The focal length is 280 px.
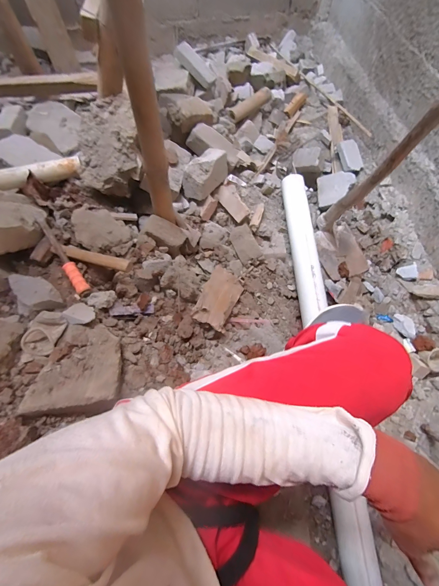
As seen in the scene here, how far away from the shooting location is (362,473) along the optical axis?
24.8 cm

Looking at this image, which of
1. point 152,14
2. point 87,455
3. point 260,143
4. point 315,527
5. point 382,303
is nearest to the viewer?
point 87,455

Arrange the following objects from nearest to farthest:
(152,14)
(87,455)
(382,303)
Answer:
(87,455), (382,303), (152,14)

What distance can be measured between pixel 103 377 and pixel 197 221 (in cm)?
57.9

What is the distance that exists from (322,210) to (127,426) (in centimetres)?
110.5

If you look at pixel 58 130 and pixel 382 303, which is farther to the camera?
pixel 58 130

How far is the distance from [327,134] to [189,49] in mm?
710

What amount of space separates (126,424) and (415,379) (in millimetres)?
865

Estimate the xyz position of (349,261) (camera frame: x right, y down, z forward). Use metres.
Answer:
(0.485, -0.116, 1.034)

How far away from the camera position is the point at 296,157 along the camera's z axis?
113.6 centimetres

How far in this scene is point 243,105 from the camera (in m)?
1.208

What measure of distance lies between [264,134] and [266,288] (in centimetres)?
76.3

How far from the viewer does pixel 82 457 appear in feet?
0.655

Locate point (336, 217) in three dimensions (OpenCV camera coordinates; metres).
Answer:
(0.410, -0.264, 0.970)

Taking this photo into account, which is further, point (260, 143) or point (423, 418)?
point (260, 143)

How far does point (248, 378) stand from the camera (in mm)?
383

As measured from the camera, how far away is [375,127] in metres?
1.087

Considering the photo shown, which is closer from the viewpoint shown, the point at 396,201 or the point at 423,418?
the point at 423,418

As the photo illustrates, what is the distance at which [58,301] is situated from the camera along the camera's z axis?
692 mm

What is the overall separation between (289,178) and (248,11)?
102.5cm

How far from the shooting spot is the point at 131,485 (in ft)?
0.690

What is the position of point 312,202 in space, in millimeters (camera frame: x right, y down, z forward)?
(403, -392, 1201)

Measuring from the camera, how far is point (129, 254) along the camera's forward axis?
2.664 feet
